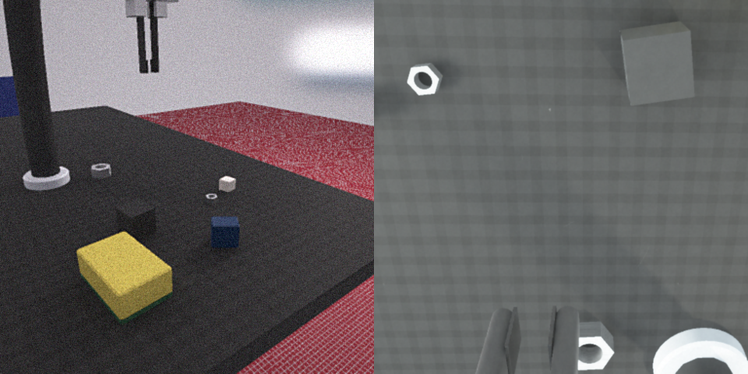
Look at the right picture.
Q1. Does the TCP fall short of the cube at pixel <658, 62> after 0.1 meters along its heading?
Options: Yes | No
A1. Yes

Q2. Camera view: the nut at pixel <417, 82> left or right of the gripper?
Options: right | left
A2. left

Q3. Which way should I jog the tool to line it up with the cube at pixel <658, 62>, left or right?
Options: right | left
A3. right

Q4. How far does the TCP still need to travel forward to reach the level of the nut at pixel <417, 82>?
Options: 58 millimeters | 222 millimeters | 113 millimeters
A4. 222 millimeters

